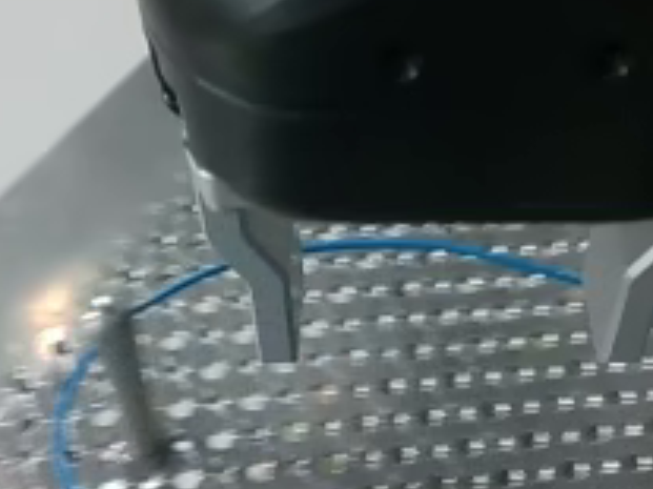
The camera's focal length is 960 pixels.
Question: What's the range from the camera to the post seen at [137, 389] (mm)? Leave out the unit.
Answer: 291

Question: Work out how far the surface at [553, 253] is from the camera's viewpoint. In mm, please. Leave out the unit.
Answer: 423

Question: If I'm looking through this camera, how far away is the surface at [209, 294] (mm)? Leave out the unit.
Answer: 395

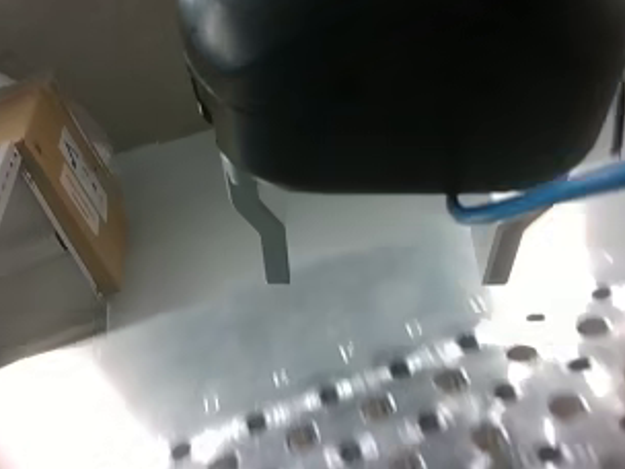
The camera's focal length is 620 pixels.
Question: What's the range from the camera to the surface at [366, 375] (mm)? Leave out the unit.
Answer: 165

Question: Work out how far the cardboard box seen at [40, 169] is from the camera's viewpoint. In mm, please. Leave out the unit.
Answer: 1236

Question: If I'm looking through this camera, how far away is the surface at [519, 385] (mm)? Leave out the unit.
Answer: 150

